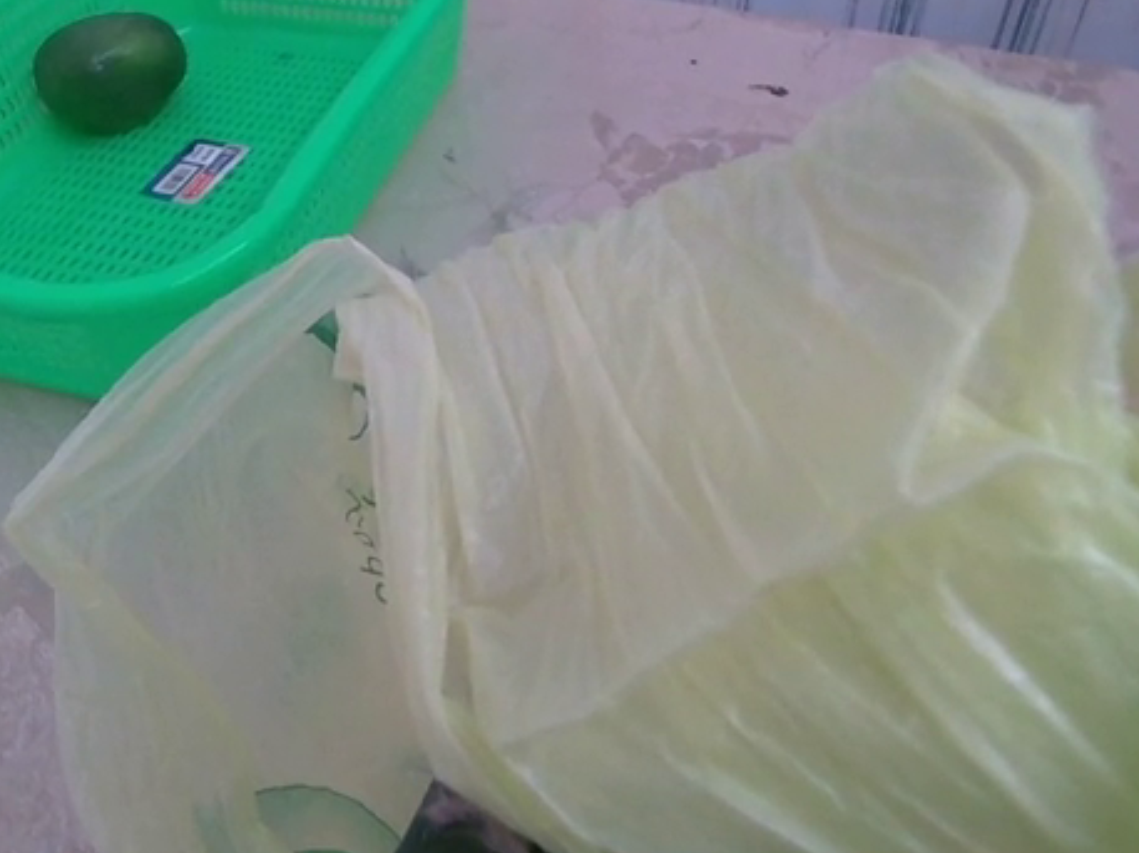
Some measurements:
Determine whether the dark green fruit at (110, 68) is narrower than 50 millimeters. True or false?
false
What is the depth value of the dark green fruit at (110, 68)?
The z-distance from the camera to the dark green fruit at (110, 68) is 50.7 centimeters.
